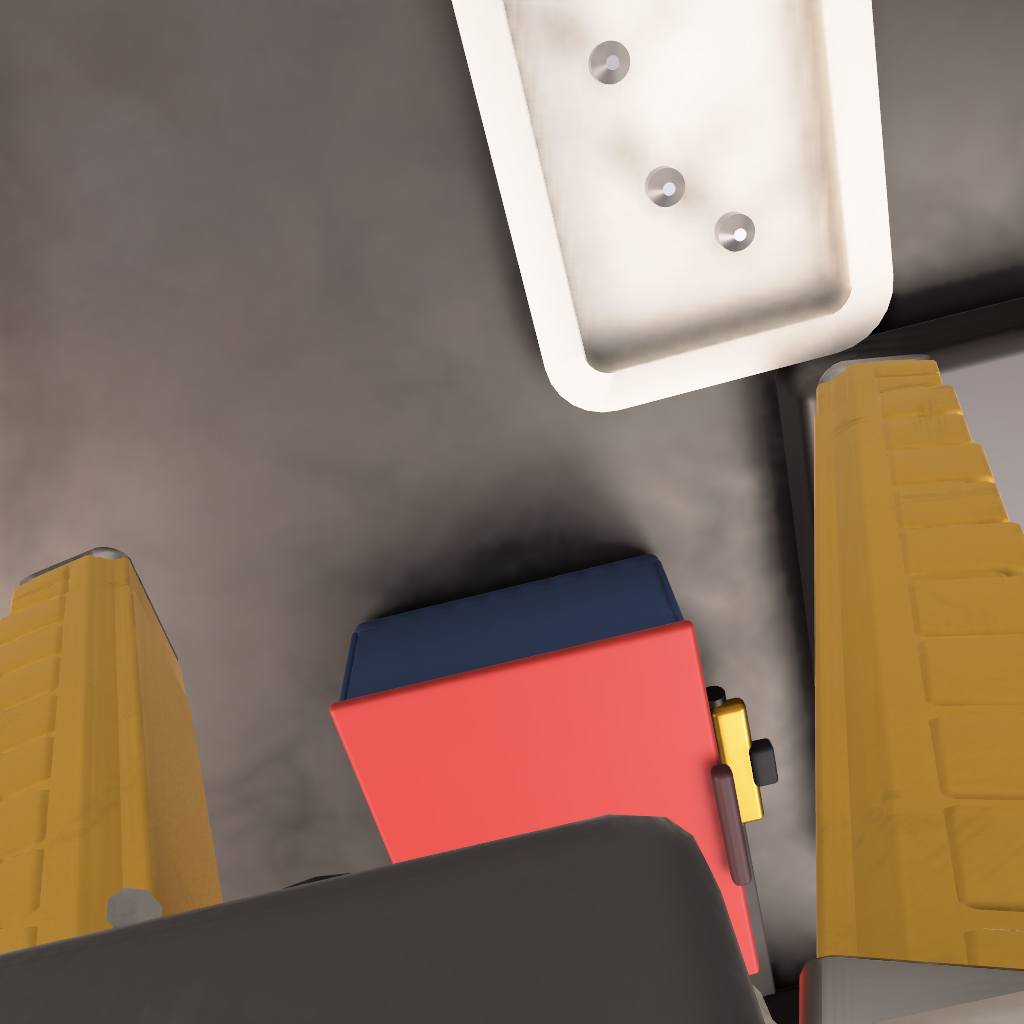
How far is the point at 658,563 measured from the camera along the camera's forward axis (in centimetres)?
37.3

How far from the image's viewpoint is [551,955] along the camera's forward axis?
29 millimetres

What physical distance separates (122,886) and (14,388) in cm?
30.4

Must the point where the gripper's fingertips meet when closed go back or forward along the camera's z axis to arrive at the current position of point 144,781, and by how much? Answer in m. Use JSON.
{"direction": "back", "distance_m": 0.067}

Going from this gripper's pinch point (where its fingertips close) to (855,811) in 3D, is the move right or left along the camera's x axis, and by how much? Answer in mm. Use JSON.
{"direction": "right", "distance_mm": 33}

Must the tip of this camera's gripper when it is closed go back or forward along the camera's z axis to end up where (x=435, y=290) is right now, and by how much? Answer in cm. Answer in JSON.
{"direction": "forward", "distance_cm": 16.5}

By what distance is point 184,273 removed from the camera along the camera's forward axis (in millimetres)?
327

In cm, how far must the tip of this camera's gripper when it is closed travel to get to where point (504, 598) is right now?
21.1

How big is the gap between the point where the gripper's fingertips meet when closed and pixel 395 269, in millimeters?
187

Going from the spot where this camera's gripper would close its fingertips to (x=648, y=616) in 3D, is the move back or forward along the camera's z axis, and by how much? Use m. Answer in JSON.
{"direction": "forward", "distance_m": 0.172}

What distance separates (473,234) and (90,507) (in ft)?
0.598

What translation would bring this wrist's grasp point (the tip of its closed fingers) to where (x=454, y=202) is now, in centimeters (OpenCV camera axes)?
(-1.5, -10.9, 15.2)

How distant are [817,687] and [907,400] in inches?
2.49

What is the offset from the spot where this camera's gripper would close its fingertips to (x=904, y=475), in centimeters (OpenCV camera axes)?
(5.4, -0.7, -5.3)

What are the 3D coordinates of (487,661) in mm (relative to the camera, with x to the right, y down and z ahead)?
(-9, 55, 341)

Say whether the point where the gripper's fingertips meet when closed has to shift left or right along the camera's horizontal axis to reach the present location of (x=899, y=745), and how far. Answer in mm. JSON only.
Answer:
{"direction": "right", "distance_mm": 37}

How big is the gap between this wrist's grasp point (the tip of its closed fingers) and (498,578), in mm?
218

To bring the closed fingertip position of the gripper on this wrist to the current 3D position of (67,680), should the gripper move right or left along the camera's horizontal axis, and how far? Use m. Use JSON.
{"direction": "left", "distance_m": 0.053}

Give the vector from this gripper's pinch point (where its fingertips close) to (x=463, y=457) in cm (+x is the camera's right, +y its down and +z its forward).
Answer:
(-1.4, -2.3, 19.3)

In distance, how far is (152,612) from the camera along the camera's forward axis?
0.542 feet
